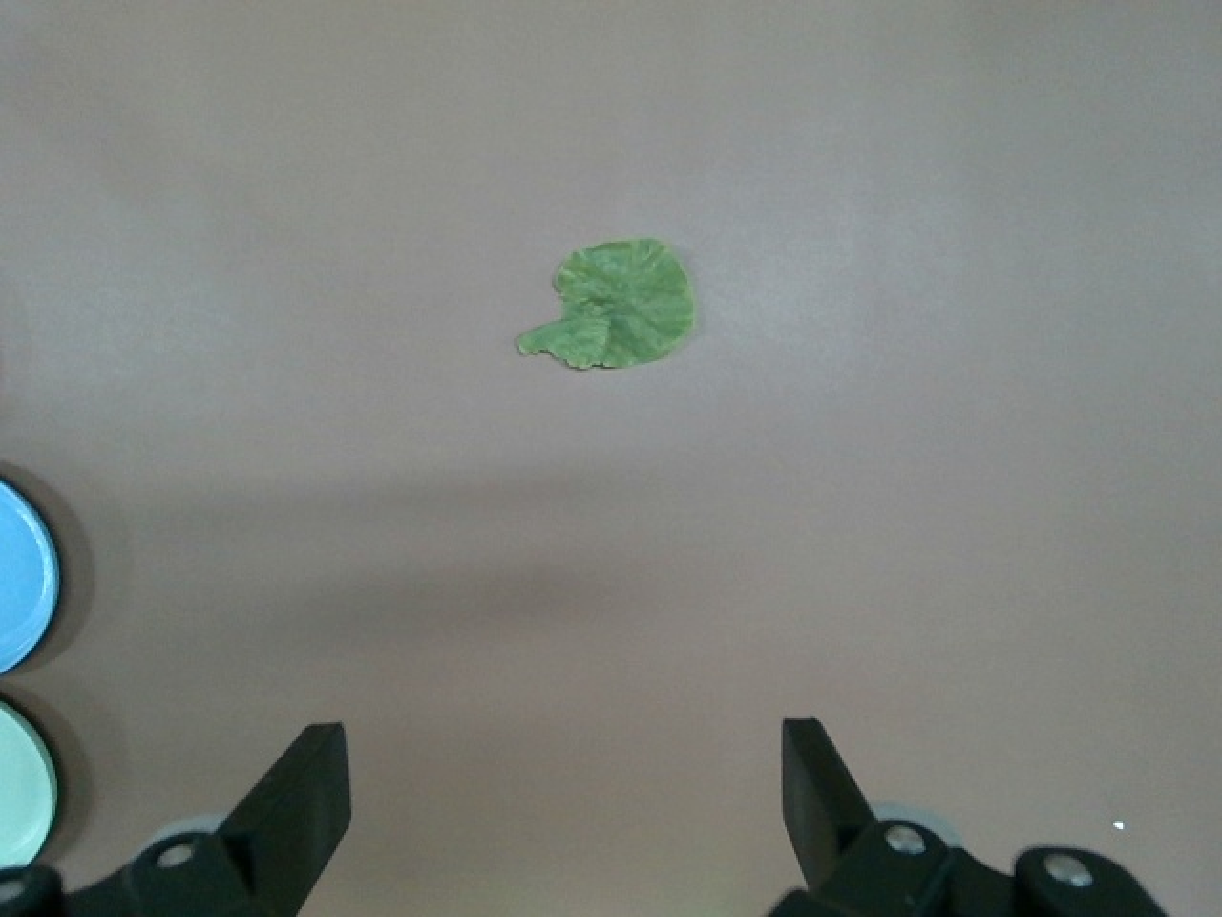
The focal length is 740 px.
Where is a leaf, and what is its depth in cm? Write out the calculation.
Pixel: (625, 291)
Edges: (606, 243), (606, 367)
Span in the image = 367 - 243 = 124 px
Actual span ≈ 10.1 cm
Distance = focal length · actual span / span in the image = 740 · 10.1 / 124 = 60.3 cm
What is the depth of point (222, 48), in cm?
59.5
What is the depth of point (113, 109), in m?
0.603
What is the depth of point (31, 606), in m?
0.647
